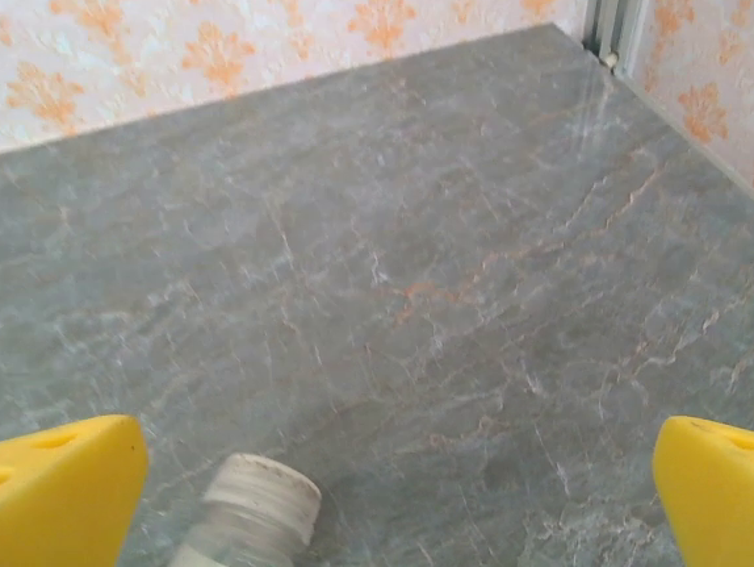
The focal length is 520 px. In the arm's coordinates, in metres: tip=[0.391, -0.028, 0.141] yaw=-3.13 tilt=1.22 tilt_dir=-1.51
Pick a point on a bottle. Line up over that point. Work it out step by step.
Bottle: at (259, 504)
Going straight down, the gripper lands: below the image
Offset right in the image ≈ -0.059 m
Offset up in the image ≈ 0.017 m
Image right, in the arm's axes = (cos(yaw), sin(yaw)) = (cos(-3.13), sin(-3.13)) = (-1.000, -0.012)
Image up, in the arm's axes = (-sin(yaw), cos(yaw)) = (0.012, -1.000)
Move = offset right * image right + offset up * image up = -0.059 * (-1.000, -0.012) + 0.017 * (0.012, -1.000) = (0.059, -0.016) m
Target = tip + move = (0.391, -0.028) + (0.059, -0.016) = (0.450, -0.044) m
Length of the move = sqrt(0.059^2 + (-0.016)^2) = 0.061 m
Lined up already (within 0.02 m)? 0.061 >= 0.02, so no
